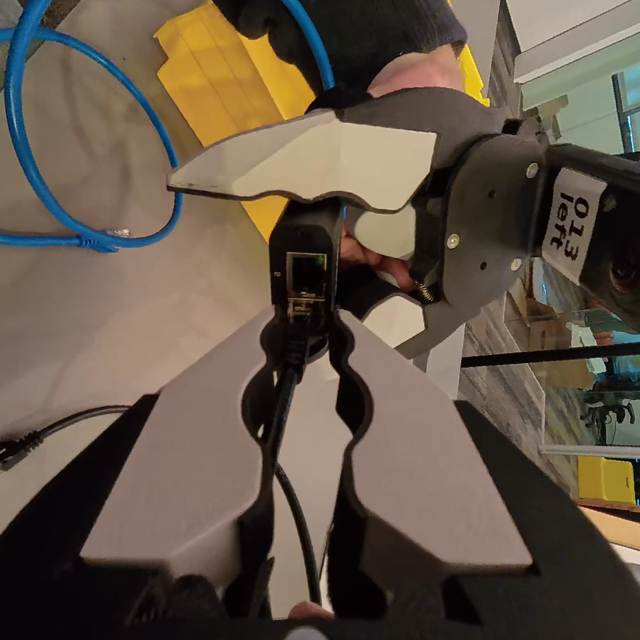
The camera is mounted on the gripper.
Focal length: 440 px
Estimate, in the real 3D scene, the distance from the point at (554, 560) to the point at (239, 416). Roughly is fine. 0.06 m
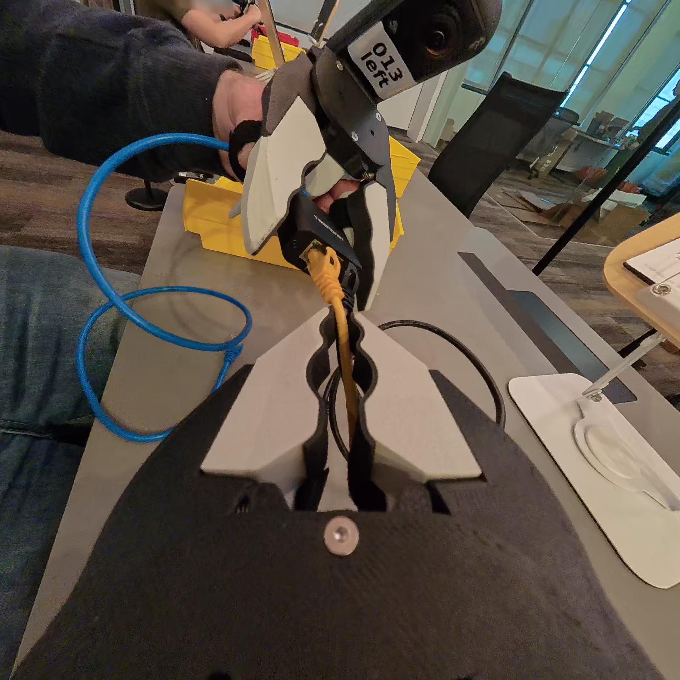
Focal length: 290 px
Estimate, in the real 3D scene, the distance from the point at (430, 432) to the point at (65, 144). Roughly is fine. 0.34 m
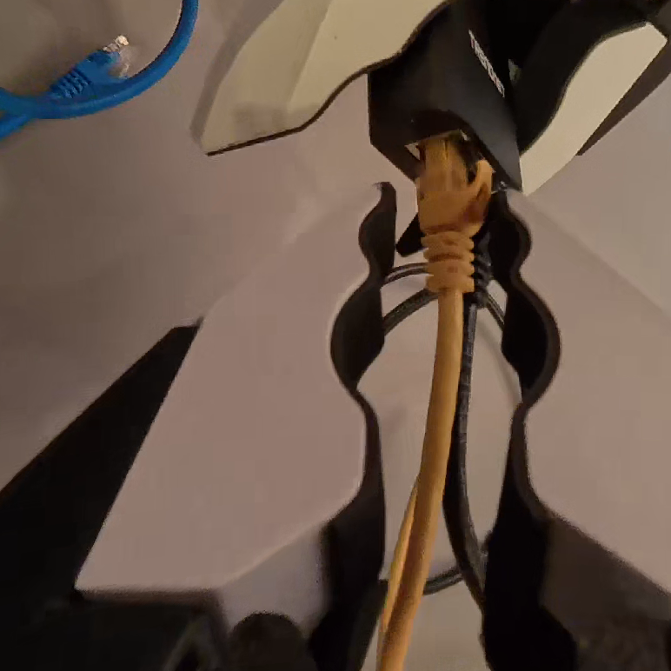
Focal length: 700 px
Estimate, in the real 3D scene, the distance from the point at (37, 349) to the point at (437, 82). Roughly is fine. 0.19 m
